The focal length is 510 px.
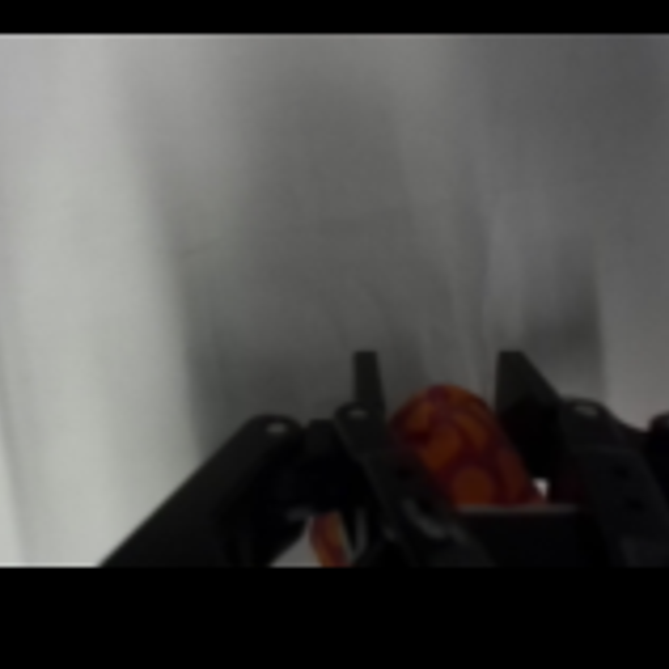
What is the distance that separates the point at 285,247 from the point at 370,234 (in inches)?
1.13

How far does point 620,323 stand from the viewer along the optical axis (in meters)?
0.17

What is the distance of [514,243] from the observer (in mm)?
169

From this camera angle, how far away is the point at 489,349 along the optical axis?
0.17m

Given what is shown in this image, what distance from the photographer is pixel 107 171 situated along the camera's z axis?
0.17 m

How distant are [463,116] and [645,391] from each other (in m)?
0.11

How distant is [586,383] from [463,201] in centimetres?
7.5

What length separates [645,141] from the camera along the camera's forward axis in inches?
6.50

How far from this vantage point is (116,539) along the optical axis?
18.3 centimetres

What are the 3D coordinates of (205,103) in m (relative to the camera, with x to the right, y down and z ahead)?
(-0.043, -0.076, 0.167)

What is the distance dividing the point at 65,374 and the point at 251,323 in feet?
0.21

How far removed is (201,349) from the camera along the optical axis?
175 mm

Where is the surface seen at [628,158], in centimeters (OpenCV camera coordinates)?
(9.9, -5.9, 16.6)

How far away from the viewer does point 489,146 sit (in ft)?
0.55

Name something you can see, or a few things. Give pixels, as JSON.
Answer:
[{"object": "red ball", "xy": [455, 442]}]
